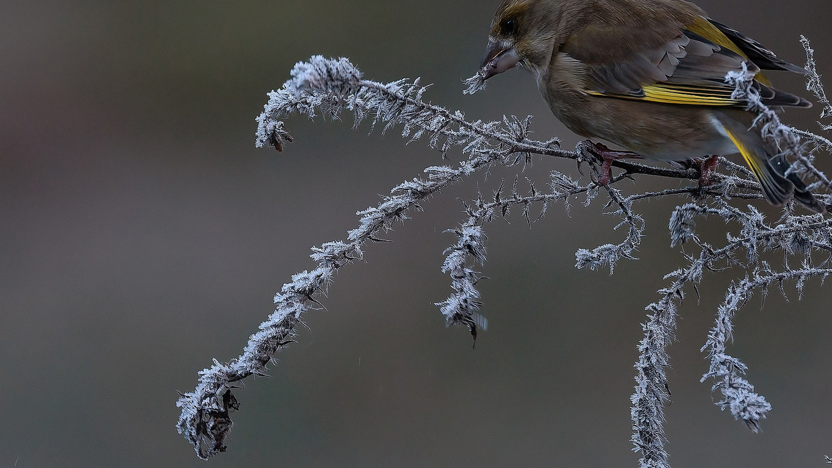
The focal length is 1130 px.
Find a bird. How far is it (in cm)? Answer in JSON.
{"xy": [641, 77], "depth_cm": 37.9}
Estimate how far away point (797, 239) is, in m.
0.27
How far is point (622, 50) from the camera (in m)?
0.39
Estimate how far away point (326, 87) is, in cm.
25.4
